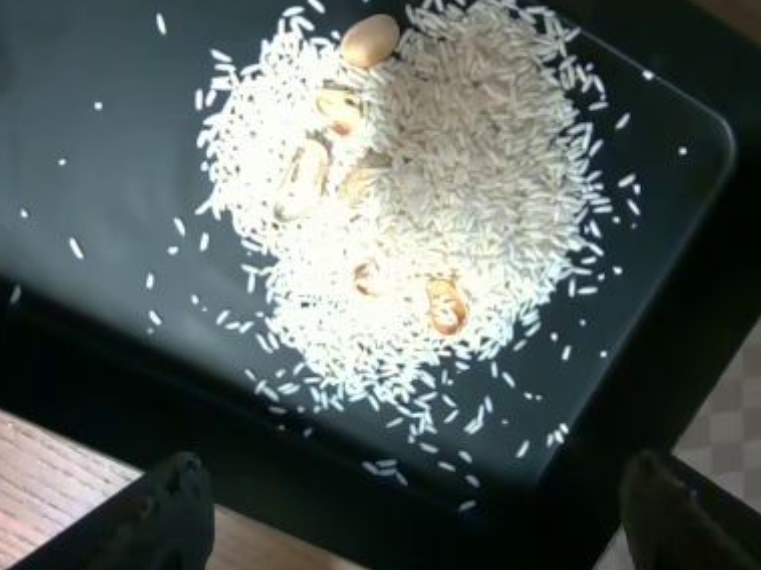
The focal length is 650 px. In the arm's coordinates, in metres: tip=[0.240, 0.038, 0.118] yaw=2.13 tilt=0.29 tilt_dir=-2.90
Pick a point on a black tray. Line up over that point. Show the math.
Black tray: pixel (31, 47)
Where the gripper would land: (374, 289)
Gap right in the image ≈ -0.104 m
Gap up in the image ≈ 0.076 m
Image right, in the arm's axes = (cos(yaw), sin(yaw)) = (cos(2.13), sin(2.13)) = (-0.531, 0.848)
Image up, in the arm's axes = (-sin(yaw), cos(yaw)) = (-0.848, -0.531)
Move = gap right × image right + gap up × image up = -0.104 × (-0.531, 0.848) + 0.076 × (-0.848, -0.531) = (-0.009, -0.129) m
Target = tip + move = (0.240, 0.038) + (-0.009, -0.129) = (0.231, -0.091) m
Length of the move = √((-0.009)² + (-0.129)²) = 0.129 m
Lined up already (within 0.02 m)? 0.129 ≥ 0.02, so no
